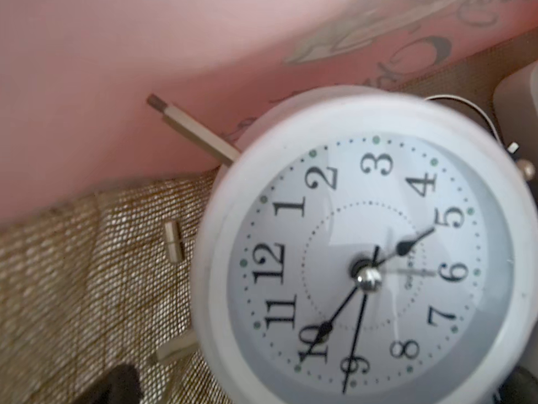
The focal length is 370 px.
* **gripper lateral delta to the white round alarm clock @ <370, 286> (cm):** 1.2 to the right
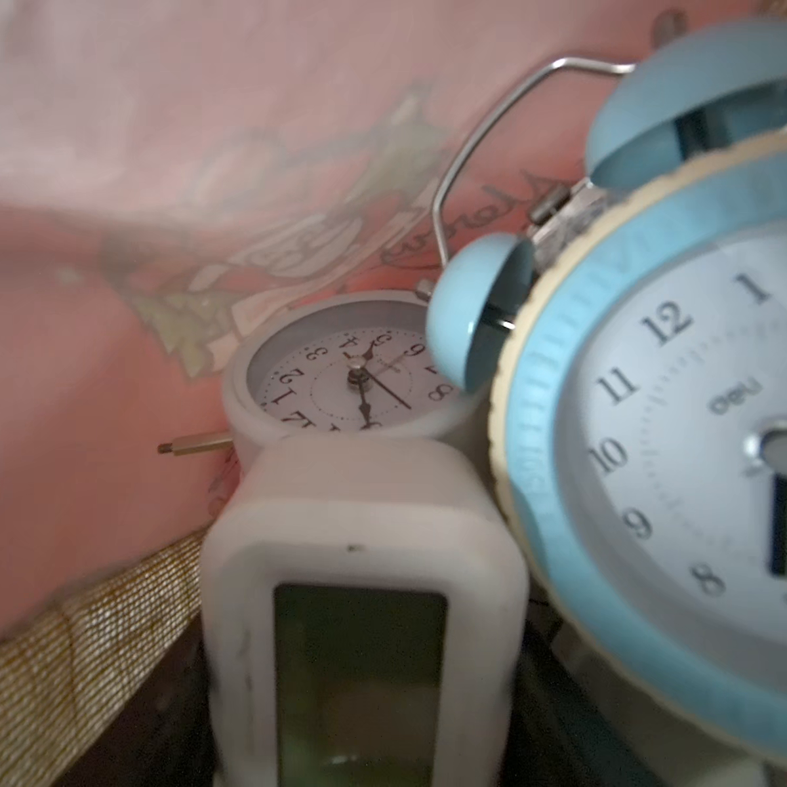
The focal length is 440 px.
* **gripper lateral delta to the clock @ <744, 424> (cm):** 5.4 to the right
